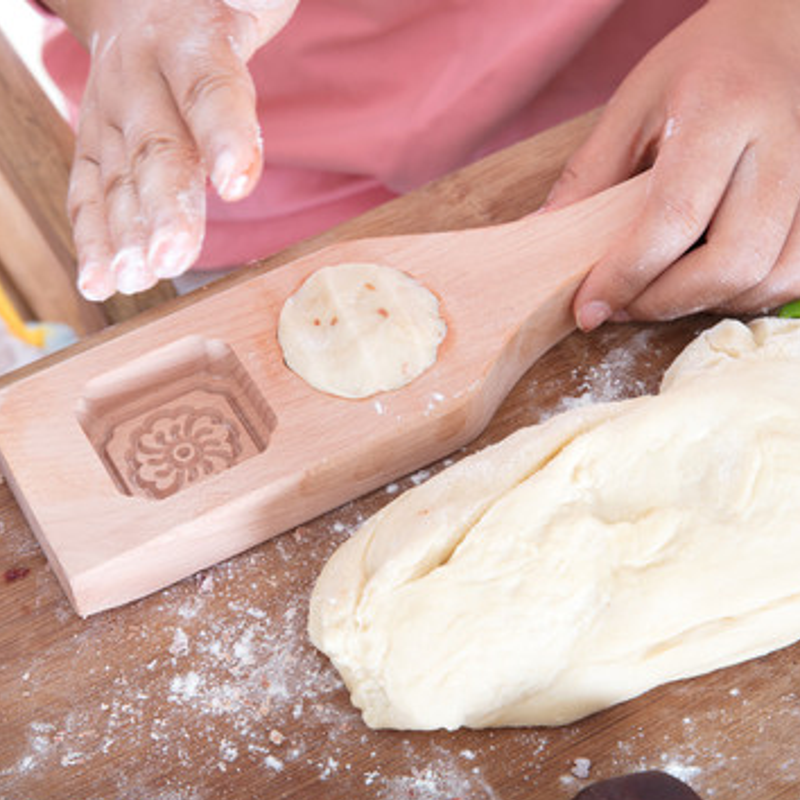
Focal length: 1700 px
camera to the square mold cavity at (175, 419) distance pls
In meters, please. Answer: ~0.528 m
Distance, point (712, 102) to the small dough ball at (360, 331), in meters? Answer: ~0.139 m
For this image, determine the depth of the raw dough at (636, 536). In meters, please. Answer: ~0.480 m
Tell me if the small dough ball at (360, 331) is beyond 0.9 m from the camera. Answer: No
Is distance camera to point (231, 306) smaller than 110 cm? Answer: Yes
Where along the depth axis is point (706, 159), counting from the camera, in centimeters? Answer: ~53.9 cm
